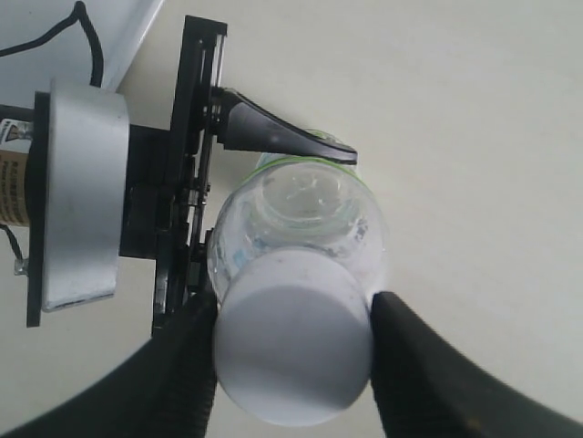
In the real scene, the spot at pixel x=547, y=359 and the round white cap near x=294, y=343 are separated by 30.1 cm, point to point.
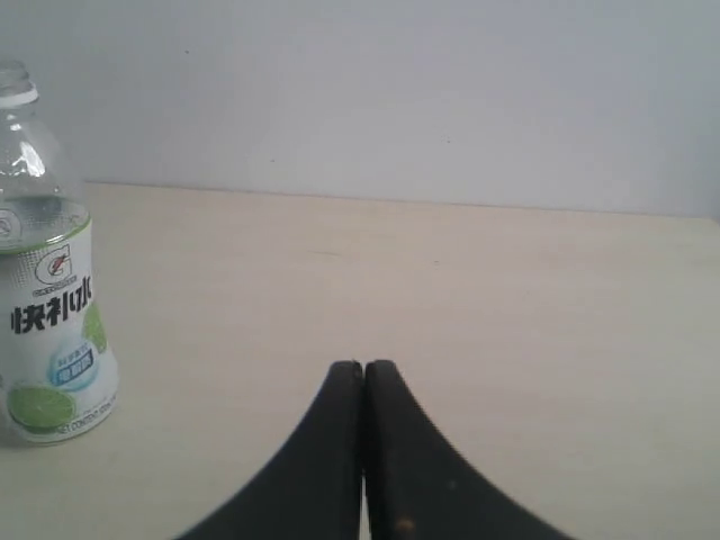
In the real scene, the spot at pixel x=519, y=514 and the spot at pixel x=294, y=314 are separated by 43.2 cm, point to point.
